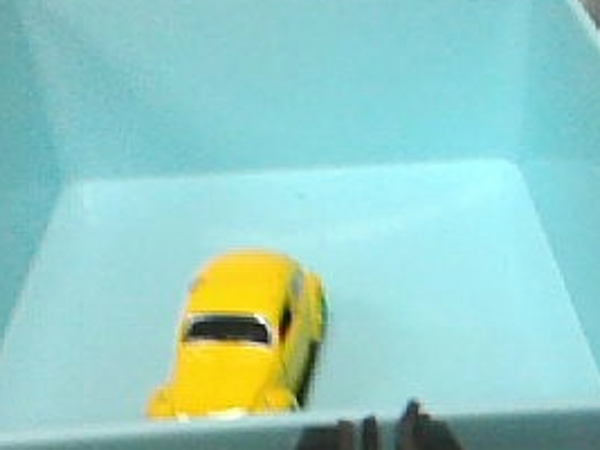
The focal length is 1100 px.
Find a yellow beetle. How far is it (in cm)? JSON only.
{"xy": [252, 318], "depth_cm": 35.9}
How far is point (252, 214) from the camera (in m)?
0.493
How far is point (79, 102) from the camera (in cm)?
50.5
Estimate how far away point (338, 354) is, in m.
0.405
